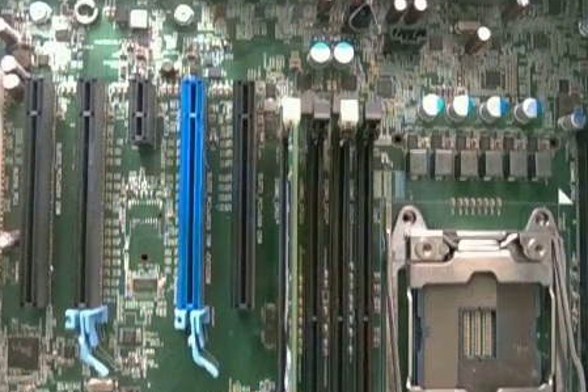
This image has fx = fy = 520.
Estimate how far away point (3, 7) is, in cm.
21.1
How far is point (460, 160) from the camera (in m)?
0.210
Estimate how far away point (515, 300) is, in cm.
21.1
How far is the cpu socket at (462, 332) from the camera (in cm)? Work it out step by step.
Actual size: about 7.9 cm
Edges: (384, 333), (571, 332)
Size in the image = sqrt((571 - 384)^2 + (333 - 332)^2) = 187 px
Depth = focal length * actual size / size in the image = 520 * 7.9 / 187 = 22.0 cm
